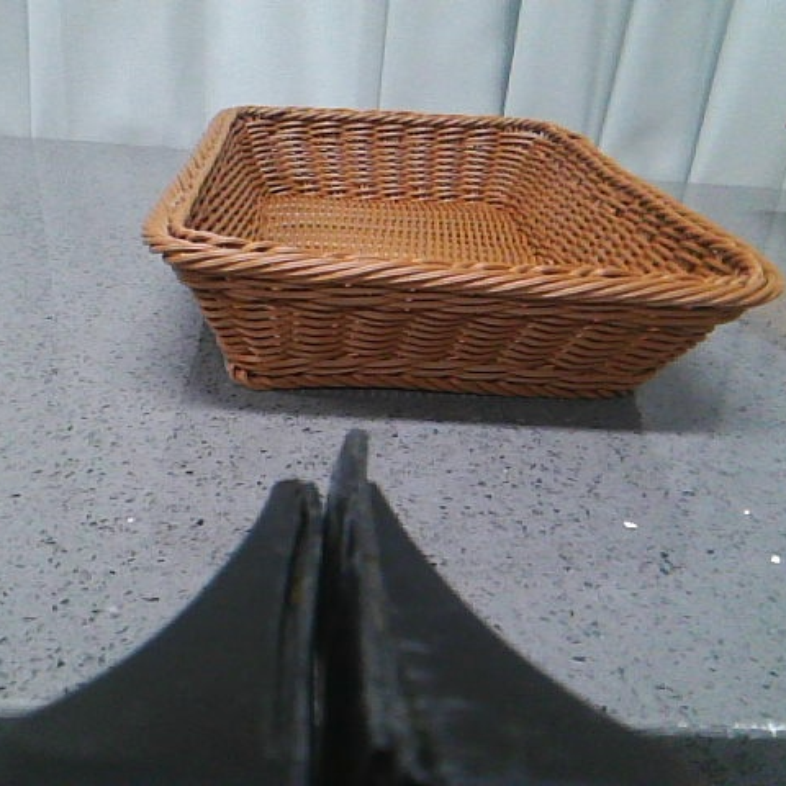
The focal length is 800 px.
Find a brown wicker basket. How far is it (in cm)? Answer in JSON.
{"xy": [447, 246], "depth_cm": 49.0}
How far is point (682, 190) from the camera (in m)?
0.743
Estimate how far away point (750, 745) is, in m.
0.191
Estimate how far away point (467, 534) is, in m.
0.251
